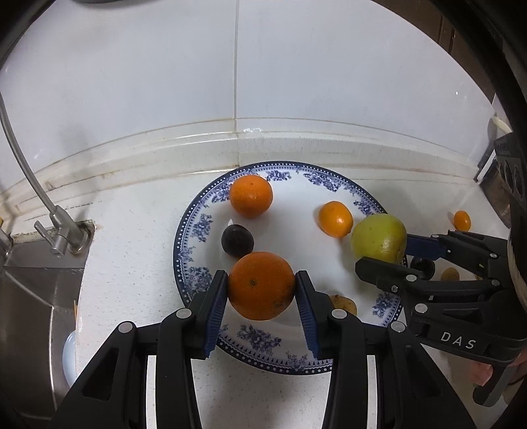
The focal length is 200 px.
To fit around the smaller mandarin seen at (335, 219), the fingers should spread 3.3cm.
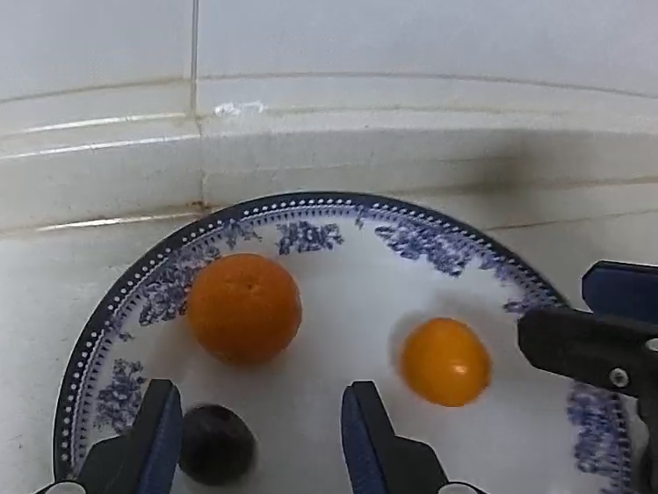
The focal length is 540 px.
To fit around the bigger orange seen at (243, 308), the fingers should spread 4.0cm.
